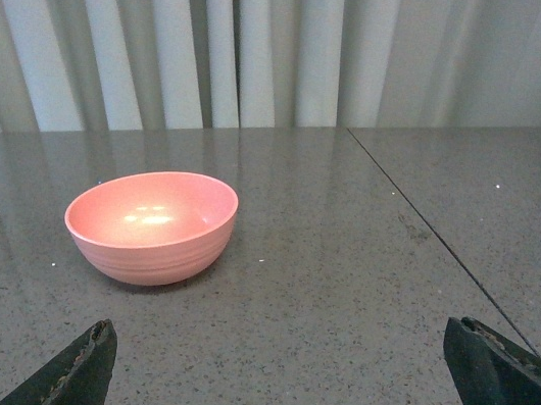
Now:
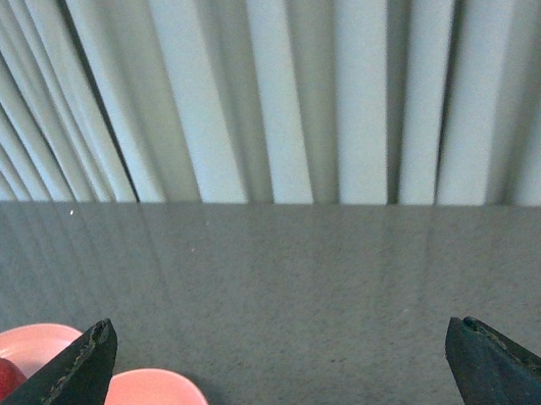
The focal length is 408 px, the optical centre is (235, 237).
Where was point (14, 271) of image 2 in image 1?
out of view
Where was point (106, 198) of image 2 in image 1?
out of view
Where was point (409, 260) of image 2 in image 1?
[214, 152]
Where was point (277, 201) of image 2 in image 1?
[111, 128]
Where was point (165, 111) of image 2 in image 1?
[1, 40]
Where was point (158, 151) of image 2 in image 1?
out of view
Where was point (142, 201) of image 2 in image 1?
out of view
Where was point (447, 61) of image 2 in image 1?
[234, 7]
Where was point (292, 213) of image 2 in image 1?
[124, 136]
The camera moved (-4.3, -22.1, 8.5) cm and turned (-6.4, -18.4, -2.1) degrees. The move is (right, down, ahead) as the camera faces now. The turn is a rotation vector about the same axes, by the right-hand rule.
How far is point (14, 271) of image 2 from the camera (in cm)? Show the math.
Same point in image 1: out of view, so can't triangulate
Estimated depth: about 62.0 cm
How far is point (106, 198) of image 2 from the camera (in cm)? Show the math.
Same point in image 1: out of view, so can't triangulate
Estimated depth: about 75.5 cm
